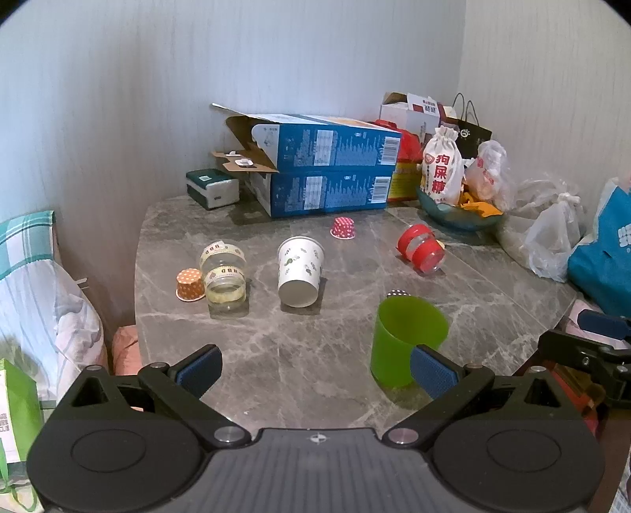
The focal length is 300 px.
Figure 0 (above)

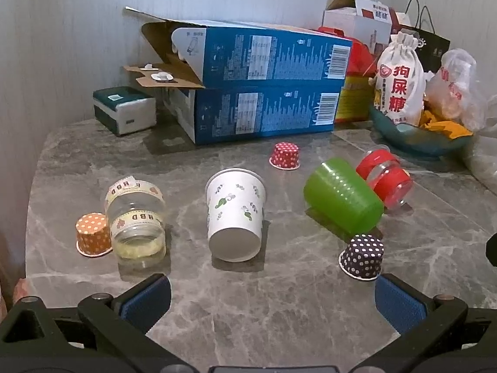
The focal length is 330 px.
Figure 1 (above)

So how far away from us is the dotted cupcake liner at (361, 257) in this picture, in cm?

Roughly 31.3 cm from the viewpoint.

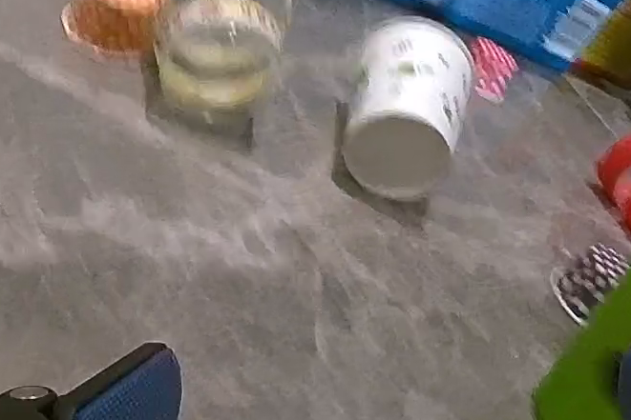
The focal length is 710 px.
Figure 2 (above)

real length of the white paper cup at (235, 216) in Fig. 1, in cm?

Around 9.8 cm, longest side.

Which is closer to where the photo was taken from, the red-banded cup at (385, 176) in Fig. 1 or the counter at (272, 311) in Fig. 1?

Pretty sure it's the counter.

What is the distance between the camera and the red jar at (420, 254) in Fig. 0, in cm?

Close to 46.3 cm.

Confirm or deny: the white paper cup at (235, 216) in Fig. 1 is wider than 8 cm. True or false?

false

